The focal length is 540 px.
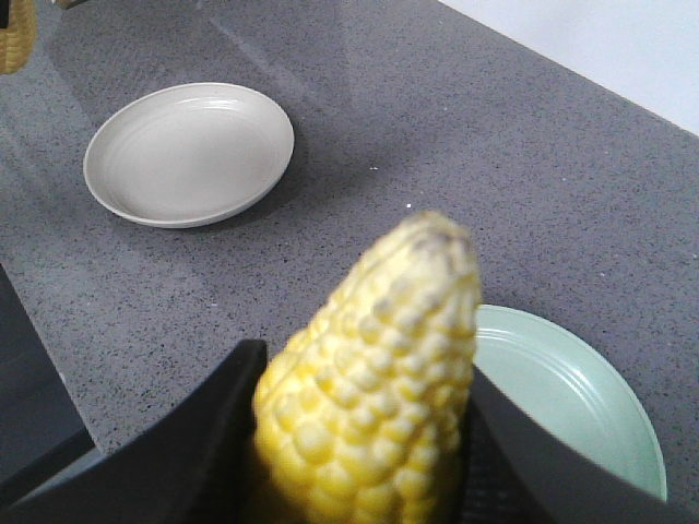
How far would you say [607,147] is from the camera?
0.532 m

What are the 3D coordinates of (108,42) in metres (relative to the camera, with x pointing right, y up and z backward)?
(-0.304, 0.254, -0.690)

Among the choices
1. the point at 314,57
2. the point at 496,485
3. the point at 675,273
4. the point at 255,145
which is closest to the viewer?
the point at 496,485

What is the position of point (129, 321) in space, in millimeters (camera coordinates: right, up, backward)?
(-173, -62, -427)

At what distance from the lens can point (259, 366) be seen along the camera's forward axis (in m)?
0.104

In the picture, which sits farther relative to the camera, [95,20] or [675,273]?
[95,20]

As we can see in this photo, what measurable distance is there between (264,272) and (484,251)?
0.611ft

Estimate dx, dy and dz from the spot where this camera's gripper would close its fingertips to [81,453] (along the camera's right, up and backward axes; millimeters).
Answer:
(-181, -113, -248)

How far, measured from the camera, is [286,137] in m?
0.531

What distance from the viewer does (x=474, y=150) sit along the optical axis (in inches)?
21.19

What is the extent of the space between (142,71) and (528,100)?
0.444 meters

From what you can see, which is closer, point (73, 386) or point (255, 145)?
point (73, 386)

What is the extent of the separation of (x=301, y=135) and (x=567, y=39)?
31.3 centimetres

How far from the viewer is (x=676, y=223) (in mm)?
471

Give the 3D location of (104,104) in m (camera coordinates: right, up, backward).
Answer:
(-0.274, 0.155, -0.609)

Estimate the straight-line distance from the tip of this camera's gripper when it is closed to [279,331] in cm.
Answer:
30.5

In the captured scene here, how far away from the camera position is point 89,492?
63 mm

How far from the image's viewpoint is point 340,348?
8.0 cm

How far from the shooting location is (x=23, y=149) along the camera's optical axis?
56.7 cm

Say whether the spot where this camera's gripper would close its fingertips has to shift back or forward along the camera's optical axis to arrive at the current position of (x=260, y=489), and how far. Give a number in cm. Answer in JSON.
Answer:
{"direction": "back", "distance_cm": 3.6}

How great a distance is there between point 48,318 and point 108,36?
1.395ft

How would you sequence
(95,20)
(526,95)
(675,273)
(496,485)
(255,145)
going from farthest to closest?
1. (95,20)
2. (526,95)
3. (255,145)
4. (675,273)
5. (496,485)

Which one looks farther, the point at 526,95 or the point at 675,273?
the point at 526,95

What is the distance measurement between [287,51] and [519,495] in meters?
0.655

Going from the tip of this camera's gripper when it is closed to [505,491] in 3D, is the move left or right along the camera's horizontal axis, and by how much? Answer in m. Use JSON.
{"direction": "right", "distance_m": 0.020}

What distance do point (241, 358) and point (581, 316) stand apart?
0.374 metres

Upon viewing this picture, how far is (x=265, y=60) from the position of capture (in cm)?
64.9
